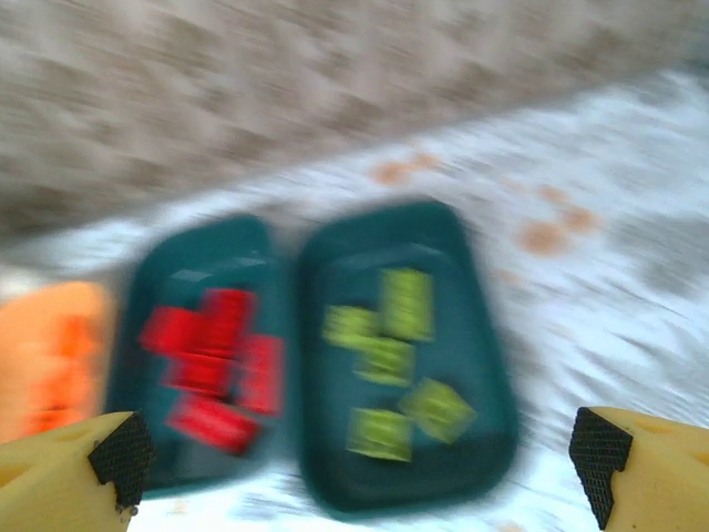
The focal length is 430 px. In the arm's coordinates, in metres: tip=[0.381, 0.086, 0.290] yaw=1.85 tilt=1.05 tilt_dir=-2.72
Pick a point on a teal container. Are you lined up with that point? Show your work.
Teal container: pixel (419, 237)
Where the gripper would land if lowered straight down: (447, 508)
Gap right in the image ~ 0.000 m
Gap up in the image ~ 0.230 m
Image right, in the arm's axes = (cos(yaw), sin(yaw)) = (cos(1.85), sin(1.85)) = (-0.276, 0.961)
Image up, in the arm's axes = (-sin(yaw), cos(yaw)) = (-0.961, -0.276)
Move = gap right * image right + gap up * image up = 0.000 * (-0.276, 0.961) + 0.230 * (-0.961, -0.276) = (-0.221, -0.063) m
Goal = tip + move = (0.381, 0.086) + (-0.221, -0.063) = (0.160, 0.023) m
Distance to move = sqrt((-0.221)**2 + (-0.063)**2) = 0.230 m
Lined up (within 0.02 m)? 0.230 >= 0.02, so no
